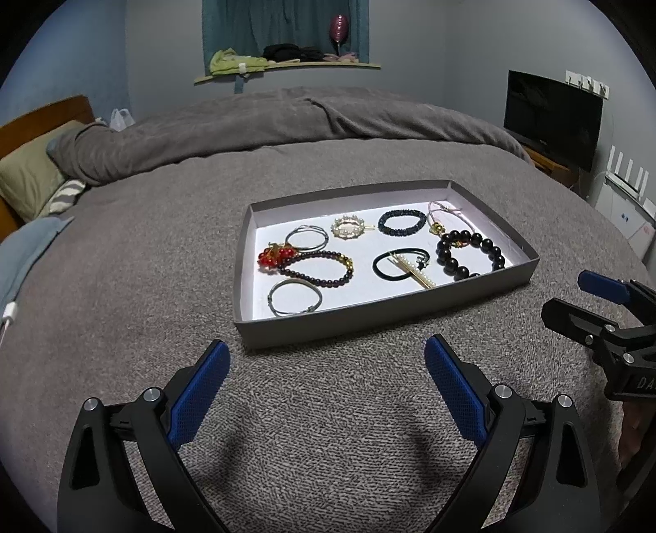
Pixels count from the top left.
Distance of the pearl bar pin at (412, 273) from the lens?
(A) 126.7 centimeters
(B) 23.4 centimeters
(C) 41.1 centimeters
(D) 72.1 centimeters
B
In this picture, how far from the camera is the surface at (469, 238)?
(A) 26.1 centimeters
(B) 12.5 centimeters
A
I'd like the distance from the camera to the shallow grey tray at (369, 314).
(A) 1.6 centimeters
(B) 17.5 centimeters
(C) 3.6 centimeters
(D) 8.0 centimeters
B
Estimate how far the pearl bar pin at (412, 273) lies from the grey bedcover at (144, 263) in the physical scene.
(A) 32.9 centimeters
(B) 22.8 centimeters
A
